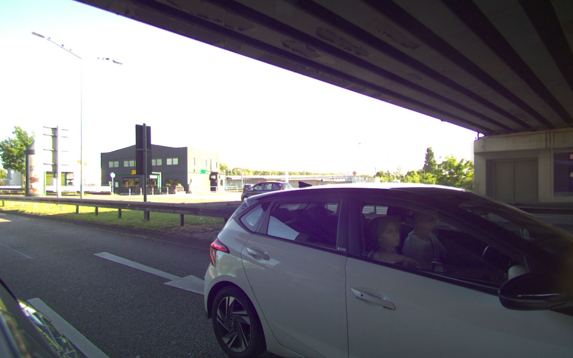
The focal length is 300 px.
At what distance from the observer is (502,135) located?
68.1ft

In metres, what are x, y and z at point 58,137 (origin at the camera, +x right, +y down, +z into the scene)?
(-15.69, -2.74, 20.93)

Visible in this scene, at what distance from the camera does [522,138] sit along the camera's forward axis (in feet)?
65.0

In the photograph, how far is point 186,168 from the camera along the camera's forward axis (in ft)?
157

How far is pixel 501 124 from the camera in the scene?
20.5 m

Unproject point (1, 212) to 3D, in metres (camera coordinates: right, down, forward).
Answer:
(-16.27, 1.94, 17.24)

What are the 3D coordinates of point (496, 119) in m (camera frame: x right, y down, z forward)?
(12.44, -3.28, 17.29)

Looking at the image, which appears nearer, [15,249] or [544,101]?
[15,249]

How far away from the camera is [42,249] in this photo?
704cm

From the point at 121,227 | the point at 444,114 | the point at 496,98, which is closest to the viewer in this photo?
the point at 121,227

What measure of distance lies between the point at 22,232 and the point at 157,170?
4169 cm

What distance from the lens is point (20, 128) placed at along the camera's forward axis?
43492 millimetres

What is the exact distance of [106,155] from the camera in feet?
172

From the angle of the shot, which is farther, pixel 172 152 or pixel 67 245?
pixel 172 152

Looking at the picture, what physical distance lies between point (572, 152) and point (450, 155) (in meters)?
33.2

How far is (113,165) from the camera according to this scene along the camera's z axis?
52.5m

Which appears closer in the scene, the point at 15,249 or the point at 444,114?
the point at 15,249

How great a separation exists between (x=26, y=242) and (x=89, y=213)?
271 inches

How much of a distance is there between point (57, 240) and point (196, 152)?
4340 centimetres

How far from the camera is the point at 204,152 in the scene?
173ft

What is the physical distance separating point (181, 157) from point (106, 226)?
39.9 metres

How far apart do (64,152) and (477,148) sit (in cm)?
2987

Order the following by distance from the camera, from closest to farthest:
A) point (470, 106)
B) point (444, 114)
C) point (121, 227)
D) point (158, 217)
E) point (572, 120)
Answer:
point (121, 227) → point (158, 217) → point (470, 106) → point (444, 114) → point (572, 120)
